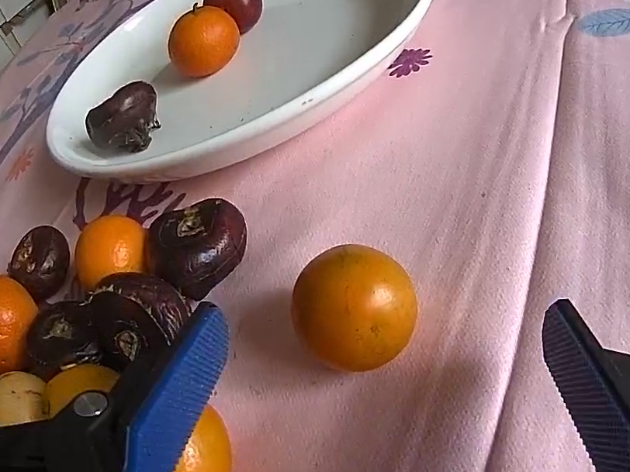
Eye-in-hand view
the lone orange @ x=354, y=306 width estimate = 36 mm
